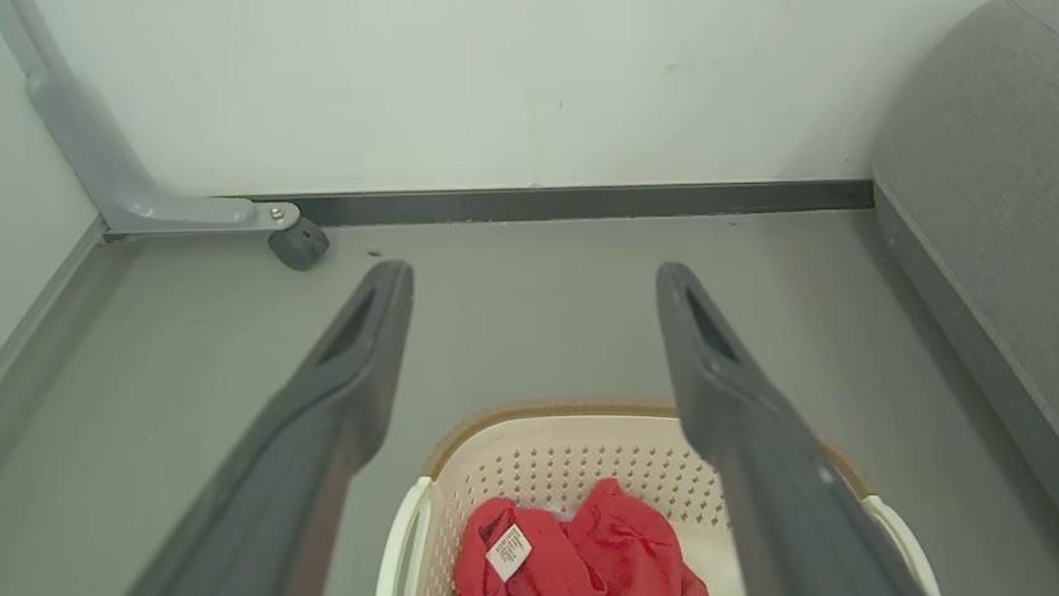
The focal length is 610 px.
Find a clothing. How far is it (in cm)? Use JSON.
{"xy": [607, 589], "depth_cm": 41.4}
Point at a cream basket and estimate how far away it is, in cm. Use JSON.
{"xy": [529, 454], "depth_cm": 44.5}
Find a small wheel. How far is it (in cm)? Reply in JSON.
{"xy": [300, 242], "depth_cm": 67.5}
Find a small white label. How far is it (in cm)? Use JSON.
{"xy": [511, 548], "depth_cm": 44.9}
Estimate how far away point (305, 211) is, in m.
0.730
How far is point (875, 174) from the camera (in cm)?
68.1
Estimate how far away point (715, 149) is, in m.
0.723
